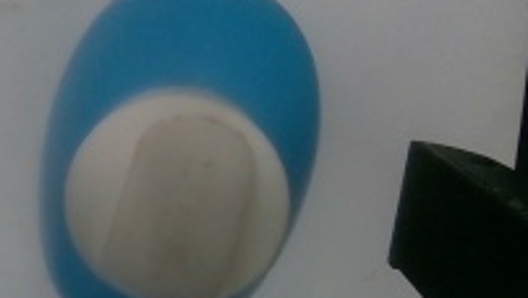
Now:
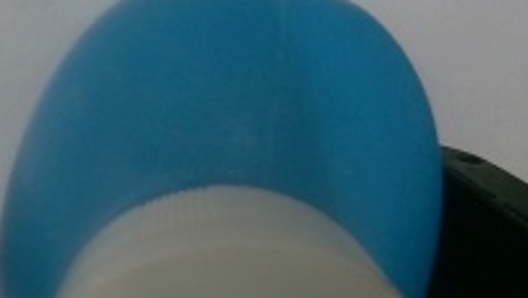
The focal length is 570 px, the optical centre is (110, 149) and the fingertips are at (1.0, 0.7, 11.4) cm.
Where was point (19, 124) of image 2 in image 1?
[42, 110]
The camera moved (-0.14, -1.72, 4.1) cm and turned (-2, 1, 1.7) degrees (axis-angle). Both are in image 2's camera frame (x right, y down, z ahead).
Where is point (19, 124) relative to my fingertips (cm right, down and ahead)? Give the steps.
Match in image 1: (42, 110)
Lens distortion: small
With the camera's turn undone = (42, 110) rotated by (2, -1, -1.7) degrees = (30, 92)
Disparity in y = 92 - 124 = -32 px
Pixels from centre = 92 - 149 = -57 px
Depth = (focal length × move down - pixels from centre × move ahead) / disparity = (570 × (-1.72) - (-57) × 4.1) / (-32) = (-980.4 - (-233.7)) / (-32) = -746.7 / (-32) = 23.3 cm
Right of the camera = (x - centre x) × depth / focal length = (19 - 110) × 23.3 / 570 = -3.7 cm
Down from the camera = (y - centre y) × depth / focal length = (124 - 149) × 23.3 / 570 = -1.0 cm
Offset = (right, down, depth) - fingertips = (-3.7, -1.0, 23.3) - (1.0, 0.7, 11.4) = (-4.7, -1.7, 11.9) cm
If I closed now, would that point be between the fingertips? no
